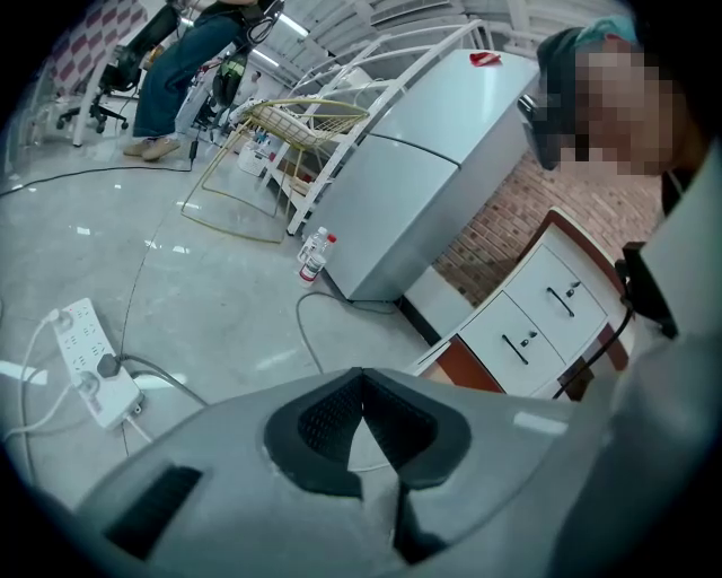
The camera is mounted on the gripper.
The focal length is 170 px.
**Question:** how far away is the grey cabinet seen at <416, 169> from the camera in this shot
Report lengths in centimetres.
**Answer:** approximately 51.9cm

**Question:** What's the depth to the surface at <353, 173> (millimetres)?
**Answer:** approximately 694mm

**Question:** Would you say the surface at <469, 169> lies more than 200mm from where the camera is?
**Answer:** yes

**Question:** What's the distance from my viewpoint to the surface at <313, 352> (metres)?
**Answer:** approximately 0.432m

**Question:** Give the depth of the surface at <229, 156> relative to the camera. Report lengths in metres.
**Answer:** approximately 1.405m

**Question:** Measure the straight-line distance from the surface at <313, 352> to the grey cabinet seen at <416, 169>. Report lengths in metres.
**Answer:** approximately 0.678m

